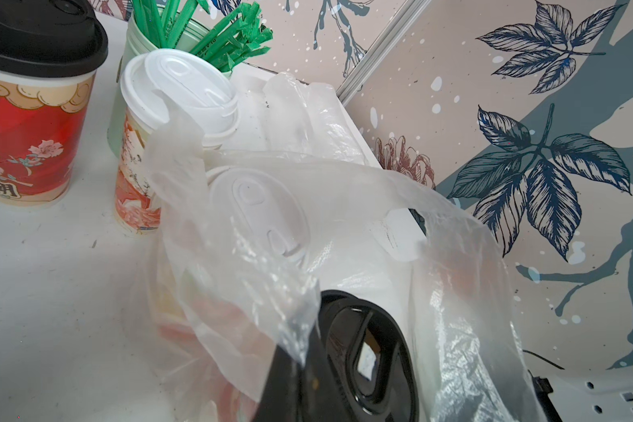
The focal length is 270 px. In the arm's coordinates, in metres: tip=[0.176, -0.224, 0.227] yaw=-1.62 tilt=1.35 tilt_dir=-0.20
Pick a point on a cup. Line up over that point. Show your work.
Cup: pixel (17, 66)
Spot straight below the gripper: (141, 421)
Offset right in the image ≈ -0.152 m
Offset up in the image ≈ 0.113 m
Image right, in the arm's axes = (cos(yaw), sin(yaw)) = (cos(-1.62), sin(-1.62)) = (-0.049, -0.999)
Image up, in the arm's axes = (-sin(yaw), cos(yaw)) = (0.999, -0.049)
Move = offset right × image right + offset up × image up = -0.152 × (-0.049, -0.999) + 0.113 × (0.999, -0.049) = (0.120, 0.146) m
New position = tip + move = (0.176, -0.224) + (0.120, 0.146) = (0.296, -0.078) m
Length of the move = √(0.120² + 0.146²) = 0.189 m
Lined up to begin with (within 0.02 m)? 0.189 ≥ 0.02, so no
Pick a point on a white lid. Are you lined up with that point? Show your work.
White lid: pixel (167, 72)
Spot straight below the gripper: (141, 421)
Offset right in the image ≈ -0.089 m, after correcting for the viewing angle (in raw pixels, the point is right of the landing spot)
Offset up in the image ≈ 0.156 m
Image right, in the arm's axes = (cos(yaw), sin(yaw)) = (cos(-1.62), sin(-1.62)) = (-0.049, -0.999)
Image up, in the arm's axes = (-sin(yaw), cos(yaw)) = (0.999, -0.049)
Move = offset right × image right + offset up × image up = -0.089 × (-0.049, -0.999) + 0.156 × (0.999, -0.049) = (0.160, 0.081) m
New position = tip + move = (0.176, -0.224) + (0.160, 0.081) = (0.336, -0.143) m
Length of the move = √(0.160² + 0.081²) = 0.179 m
Lined up (within 0.02 m)? 0.179 ≥ 0.02, so no
